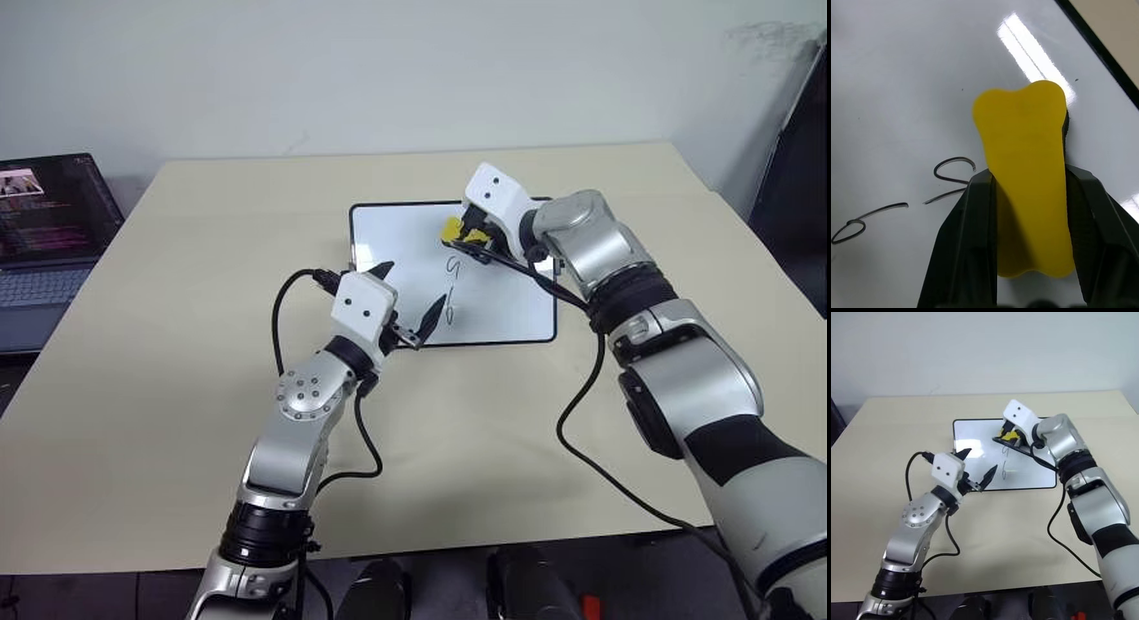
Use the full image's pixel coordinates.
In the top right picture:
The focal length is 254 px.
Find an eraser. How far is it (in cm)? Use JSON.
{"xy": [1023, 192], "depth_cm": 8.7}
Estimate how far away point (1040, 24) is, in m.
0.12
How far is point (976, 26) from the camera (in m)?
0.13
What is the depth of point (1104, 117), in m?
0.10
